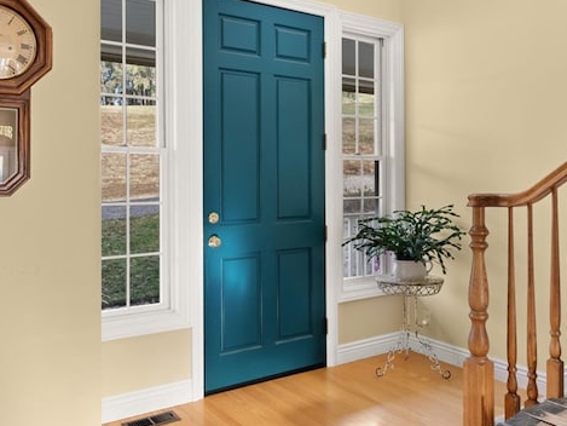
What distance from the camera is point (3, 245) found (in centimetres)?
200

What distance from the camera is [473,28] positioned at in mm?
3687

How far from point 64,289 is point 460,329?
2.74 meters

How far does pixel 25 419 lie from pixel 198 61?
2.04 metres

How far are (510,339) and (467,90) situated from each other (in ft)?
6.66

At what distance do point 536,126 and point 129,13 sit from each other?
247 cm

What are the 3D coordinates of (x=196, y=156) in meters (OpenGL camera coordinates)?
(-0.50, 0.32, -3.21)

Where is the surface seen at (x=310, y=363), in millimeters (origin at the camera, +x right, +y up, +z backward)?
(179, -1010, -3781)

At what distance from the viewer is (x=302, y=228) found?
12.2ft

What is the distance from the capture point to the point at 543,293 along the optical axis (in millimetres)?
3375

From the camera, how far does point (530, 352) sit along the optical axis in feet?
7.30

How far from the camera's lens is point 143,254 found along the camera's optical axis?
317 cm

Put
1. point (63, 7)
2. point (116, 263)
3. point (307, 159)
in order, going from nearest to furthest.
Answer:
point (63, 7), point (116, 263), point (307, 159)

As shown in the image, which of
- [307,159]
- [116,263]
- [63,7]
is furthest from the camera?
[307,159]

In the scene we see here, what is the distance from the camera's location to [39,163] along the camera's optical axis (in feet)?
6.73

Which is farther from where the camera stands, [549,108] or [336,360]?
[336,360]

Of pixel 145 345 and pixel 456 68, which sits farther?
pixel 456 68

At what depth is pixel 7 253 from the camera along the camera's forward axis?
201cm

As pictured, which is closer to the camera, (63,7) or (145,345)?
(63,7)

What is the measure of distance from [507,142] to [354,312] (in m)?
1.55

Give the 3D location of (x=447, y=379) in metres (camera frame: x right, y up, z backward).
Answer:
(1.05, -1.06, -3.58)

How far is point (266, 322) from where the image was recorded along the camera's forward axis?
11.7 feet

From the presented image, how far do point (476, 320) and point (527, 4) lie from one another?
7.10ft
